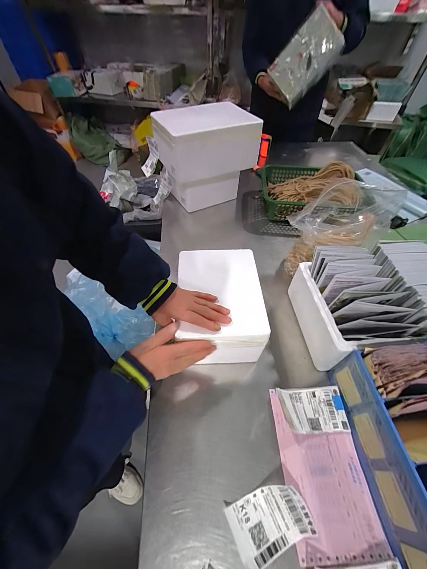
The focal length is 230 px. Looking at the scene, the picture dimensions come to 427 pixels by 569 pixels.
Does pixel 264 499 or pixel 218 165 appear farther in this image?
pixel 218 165

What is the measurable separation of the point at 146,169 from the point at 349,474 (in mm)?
983

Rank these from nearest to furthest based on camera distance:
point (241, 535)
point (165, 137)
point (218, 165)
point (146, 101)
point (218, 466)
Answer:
point (241, 535)
point (218, 466)
point (165, 137)
point (218, 165)
point (146, 101)

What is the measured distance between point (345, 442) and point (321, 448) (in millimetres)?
49

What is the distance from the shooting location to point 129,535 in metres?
0.85

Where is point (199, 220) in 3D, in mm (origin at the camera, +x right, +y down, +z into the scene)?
(-51, -241, 849)

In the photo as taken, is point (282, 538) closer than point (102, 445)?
No

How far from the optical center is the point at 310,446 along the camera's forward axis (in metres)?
0.42

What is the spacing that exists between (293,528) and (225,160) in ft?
2.83

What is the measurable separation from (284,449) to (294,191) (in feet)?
2.69

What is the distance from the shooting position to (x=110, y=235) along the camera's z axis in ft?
1.16

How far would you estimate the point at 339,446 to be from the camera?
0.42 metres

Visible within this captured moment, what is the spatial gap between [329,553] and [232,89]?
9.826 feet

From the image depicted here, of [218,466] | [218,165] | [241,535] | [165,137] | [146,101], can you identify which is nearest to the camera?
[241,535]

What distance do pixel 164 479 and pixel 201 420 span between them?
0.11 m

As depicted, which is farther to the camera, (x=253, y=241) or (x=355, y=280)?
(x=253, y=241)

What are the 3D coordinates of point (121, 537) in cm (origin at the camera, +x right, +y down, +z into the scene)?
(-34.2, 94.5, 84.6)

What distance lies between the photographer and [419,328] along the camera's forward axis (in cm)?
39.5

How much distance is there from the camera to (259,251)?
2.426 ft

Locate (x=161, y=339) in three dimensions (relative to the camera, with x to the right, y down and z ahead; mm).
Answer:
(-84, 89, 370)

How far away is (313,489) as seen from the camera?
382mm

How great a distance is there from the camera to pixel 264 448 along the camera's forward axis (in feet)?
1.36

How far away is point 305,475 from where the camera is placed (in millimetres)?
393
